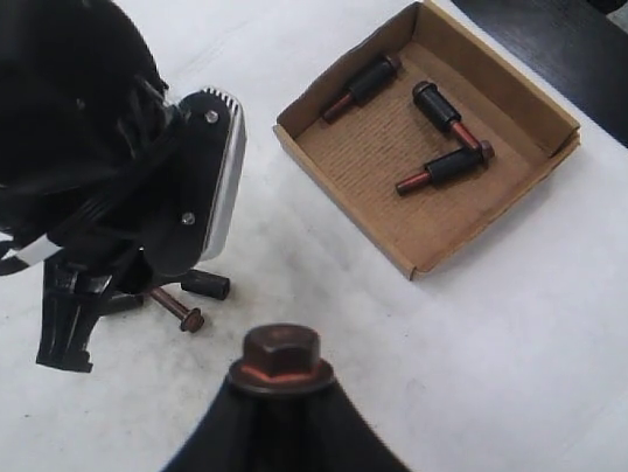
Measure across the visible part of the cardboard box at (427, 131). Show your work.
Actual span: about 15.9 cm
Opposite edges: (343, 211), (503, 60)
Apparent span = sqrt((503 - 343)^2 + (211 - 60)^2) = 220 px
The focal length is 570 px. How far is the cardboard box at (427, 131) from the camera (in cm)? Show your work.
Distance from the camera = focal length * actual span / apparent span = 570 * 15.9 / 220 = 41.2 cm
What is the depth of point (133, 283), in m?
0.302
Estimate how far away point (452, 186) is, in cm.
43.6
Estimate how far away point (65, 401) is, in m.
0.438
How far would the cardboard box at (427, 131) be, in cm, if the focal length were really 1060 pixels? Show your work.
Distance from the camera = focal length * actual span / apparent span = 1060 * 15.9 / 220 = 76.6 cm
